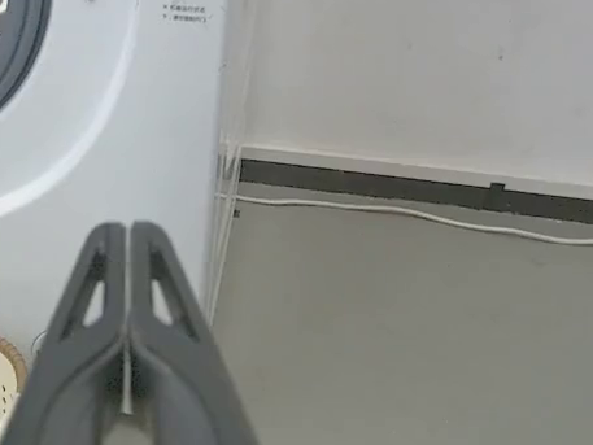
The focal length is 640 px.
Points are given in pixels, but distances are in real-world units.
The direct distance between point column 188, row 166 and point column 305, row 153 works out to 24 in.
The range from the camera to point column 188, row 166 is 19 in.
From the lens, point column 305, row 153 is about 43 in away.
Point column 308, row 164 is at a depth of 43 in.
